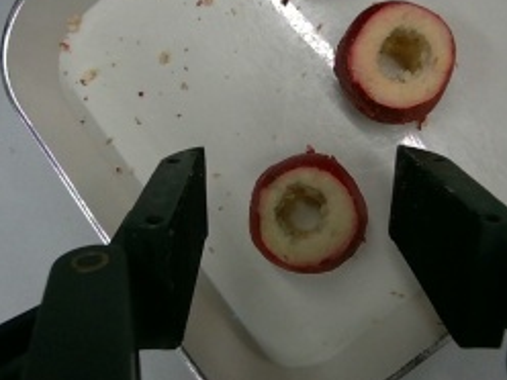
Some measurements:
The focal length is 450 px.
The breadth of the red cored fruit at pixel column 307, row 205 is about 29 mm.
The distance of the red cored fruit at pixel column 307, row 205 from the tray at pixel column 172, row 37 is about 70 mm.
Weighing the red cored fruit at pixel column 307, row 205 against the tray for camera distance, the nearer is the red cored fruit.
